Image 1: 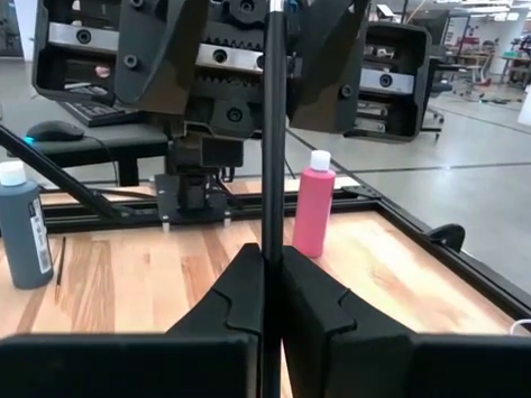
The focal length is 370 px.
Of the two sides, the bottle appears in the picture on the left.
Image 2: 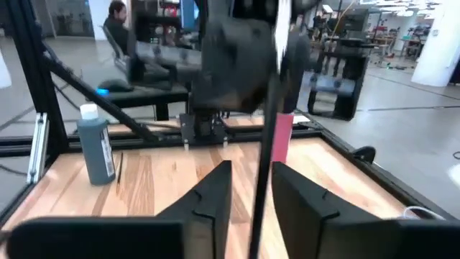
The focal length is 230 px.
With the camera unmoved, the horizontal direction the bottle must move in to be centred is right.
